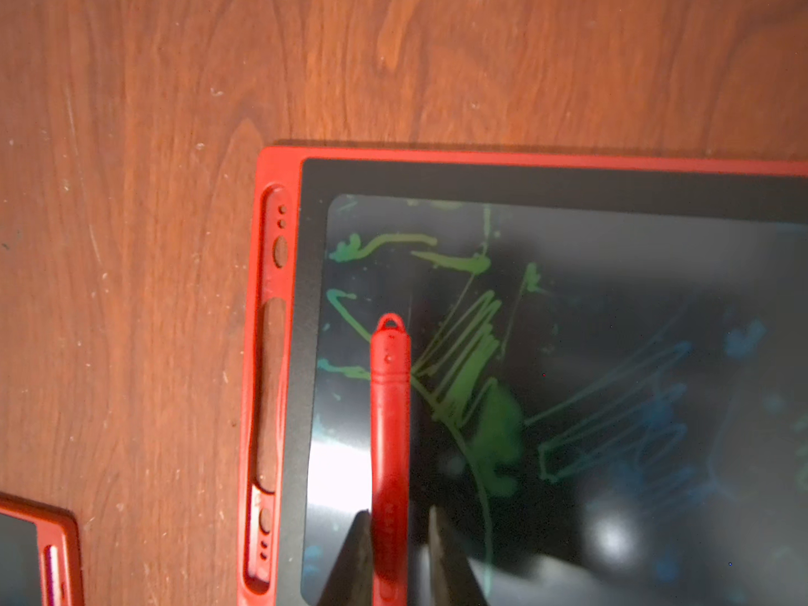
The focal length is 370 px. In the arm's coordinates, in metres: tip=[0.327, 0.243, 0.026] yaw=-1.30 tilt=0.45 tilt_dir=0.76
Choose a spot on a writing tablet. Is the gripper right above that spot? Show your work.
Writing tablet: at (682, 329)
Spot straight below the gripper: (419, 508)
Offset right in the image ≈ 0.064 m
Offset up in the image ≈ 0.050 m
Image right, in the arm's axes = (cos(yaw), sin(yaw)) = (cos(-1.30), sin(-1.30)) = (0.267, -0.964)
Image up, in the arm's axes = (-sin(yaw), cos(yaw)) = (0.964, 0.267)
Move = offset right × image right + offset up × image up = 0.064 × (0.267, -0.964) + 0.050 × (0.964, 0.267) = (0.065, -0.048) m
Goal = tip + move = (0.327, 0.243) + (0.065, -0.048) = (0.392, 0.195) m
Length of the move = √(0.065² + (-0.048)²) = 0.081 m
Lined up (within 0.02 m)? 0.081 ≥ 0.02, so no
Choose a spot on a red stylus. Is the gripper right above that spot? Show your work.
Red stylus: at (389, 346)
Spot straight below the gripper: (419, 508)
Offset right in the image ≈ -0.004 m
Offset up in the image ≈ 0.047 m
Image right, in the arm's axes = (cos(yaw), sin(yaw)) = (cos(-1.30), sin(-1.30)) = (0.267, -0.964)
Image up, in the arm's axes = (-sin(yaw), cos(yaw)) = (0.964, 0.267)
Move = offset right × image right + offset up × image up = -0.004 × (0.267, -0.964) + 0.047 × (0.964, 0.267) = (0.044, 0.016) m
Goal = tip + move = (0.327, 0.243) + (0.044, 0.016) = (0.371, 0.259) m
Length of the move = √(0.044² + 0.016²) = 0.047 m
Lined up (within 0.02 m)? 0.047 ≥ 0.02, so no
